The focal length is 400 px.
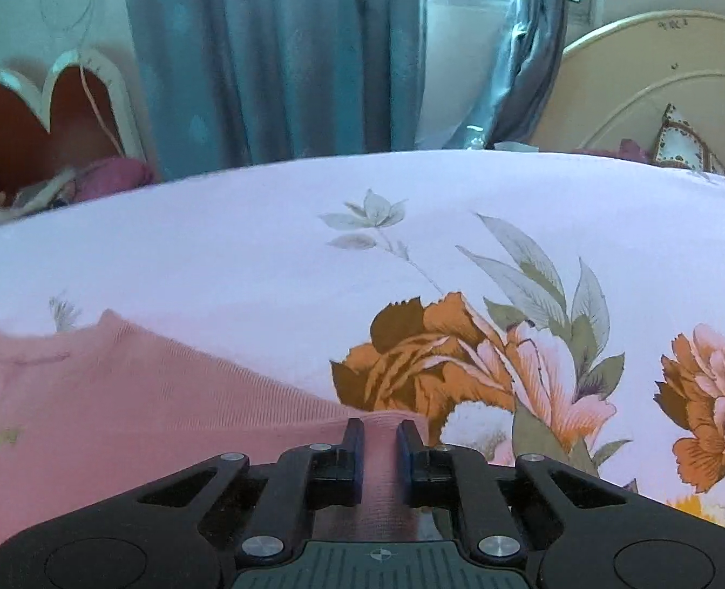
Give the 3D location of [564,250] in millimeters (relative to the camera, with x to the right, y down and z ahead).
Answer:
(127, -30, 231)

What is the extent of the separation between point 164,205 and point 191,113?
920 mm

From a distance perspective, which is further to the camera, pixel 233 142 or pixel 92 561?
pixel 233 142

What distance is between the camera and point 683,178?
318 millimetres

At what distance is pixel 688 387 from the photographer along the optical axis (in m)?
0.152

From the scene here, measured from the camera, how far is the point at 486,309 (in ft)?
0.662

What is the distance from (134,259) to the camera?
0.858 ft

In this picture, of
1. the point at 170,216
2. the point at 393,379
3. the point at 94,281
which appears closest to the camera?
the point at 393,379

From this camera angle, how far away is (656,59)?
31.20 inches

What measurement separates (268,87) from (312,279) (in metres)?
1.013

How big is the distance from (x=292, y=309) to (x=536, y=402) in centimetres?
12.9

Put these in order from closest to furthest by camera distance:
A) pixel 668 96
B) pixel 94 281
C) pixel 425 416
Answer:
1. pixel 425 416
2. pixel 94 281
3. pixel 668 96

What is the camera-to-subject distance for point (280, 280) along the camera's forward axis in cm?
22.6

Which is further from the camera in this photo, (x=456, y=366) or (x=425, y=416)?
(x=456, y=366)

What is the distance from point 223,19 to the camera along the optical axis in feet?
2.868

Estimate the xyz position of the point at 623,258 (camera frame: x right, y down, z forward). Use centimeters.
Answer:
(17.2, -2.8, 22.5)

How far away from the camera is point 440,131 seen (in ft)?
3.568

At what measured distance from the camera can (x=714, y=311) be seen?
18.5 cm

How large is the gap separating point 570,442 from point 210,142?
1215 millimetres

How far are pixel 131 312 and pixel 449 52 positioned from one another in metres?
1.079

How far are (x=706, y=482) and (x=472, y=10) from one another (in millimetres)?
1178

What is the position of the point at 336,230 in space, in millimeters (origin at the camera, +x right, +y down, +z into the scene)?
(-17, -41, 256)

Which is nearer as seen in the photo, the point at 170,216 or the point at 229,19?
the point at 170,216
